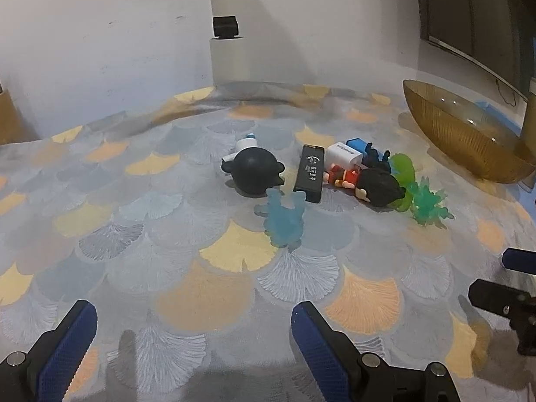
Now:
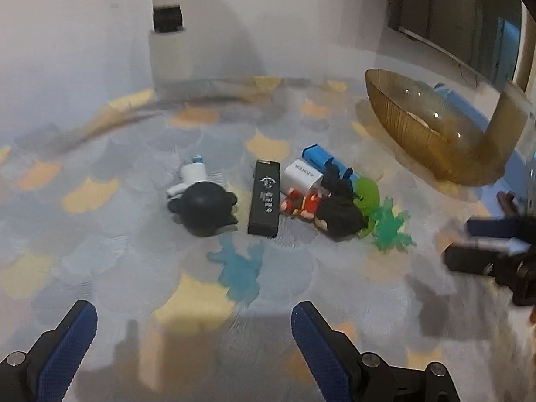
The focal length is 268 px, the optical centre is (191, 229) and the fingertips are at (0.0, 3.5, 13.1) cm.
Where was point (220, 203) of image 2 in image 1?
[269, 166]
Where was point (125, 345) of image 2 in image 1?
[168, 277]
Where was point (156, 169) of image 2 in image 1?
[214, 146]
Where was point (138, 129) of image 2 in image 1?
[200, 118]
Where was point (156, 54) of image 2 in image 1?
[216, 57]
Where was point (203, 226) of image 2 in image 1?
[253, 187]
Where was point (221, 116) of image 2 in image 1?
[274, 112]
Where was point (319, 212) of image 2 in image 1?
[359, 182]
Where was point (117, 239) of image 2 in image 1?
[173, 196]
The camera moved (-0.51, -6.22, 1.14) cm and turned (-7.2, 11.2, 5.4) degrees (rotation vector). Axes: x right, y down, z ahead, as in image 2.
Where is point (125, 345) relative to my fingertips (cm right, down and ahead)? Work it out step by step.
Same point in image 1: (168, 277)
Lens distortion: too large to triangulate
Depth ≈ 15.7 cm
Right of the camera ≈ -4.2 cm
Down from the camera ≈ 7.4 cm
Offset = (right, down, depth) − fingertips = (-4.2, 7.4, 15.7) − (0.0, 3.5, 13.1) = (-4.2, 3.9, 2.6) cm
Would closing now pinch that exact spot? no
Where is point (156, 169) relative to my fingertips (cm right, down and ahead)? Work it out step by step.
Same point in image 1: (214, 146)
Lens distortion: small
With the camera's turn undone = (214, 146) rotated by (7.2, -11.2, -5.4) degrees = (151, 107)
Shift in y = 107 − 169 = -62 px
Pixels from centre = 107 − 229 = -122 px
Depth = (focal length × move down − pixels from centre × move ahead) / shift = (268 × (-6.22) − (-122) × 1.14) / (-62) = (-1666.96 − (-139.08)) / (-62) = -1527.88 / (-62) = 24.6 cm
Right of the camera ≈ -3.3 cm
Down from the camera ≈ -5.7 cm
Offset = (right, down, depth) − fingertips = (-3.3, -5.7, 24.6) − (0.0, 3.5, 13.1) = (-3.3, -9.2, 11.5) cm
Would closing now pinch that exact spot? no
